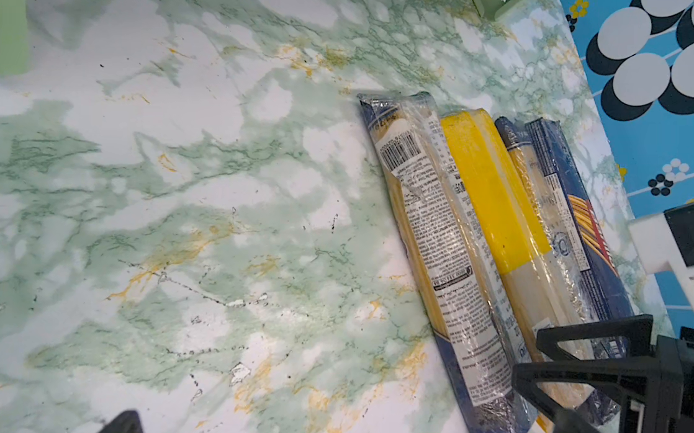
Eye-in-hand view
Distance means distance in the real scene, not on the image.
Prompt: How far do you reckon the spot at (171, 383) is from the spot at (290, 327)?
Response: 0.074 m.

Prompt: The spot at (356, 71) is how far from the spot at (151, 219)?
Response: 0.213 m.

Prompt: Quick one: depth of the spot at (151, 219)?
Response: 0.229 m.

Prompt: Can you tell if the spot at (418, 11) is more than 0.27 m away from the camera? (yes/no)
Response: Yes.

Prompt: Let me check the distance from the spot at (305, 87) to the spot at (418, 11).
Response: 0.199 m.

Prompt: Camera-to-spot at (356, 71) range?
Response: 0.360 m.

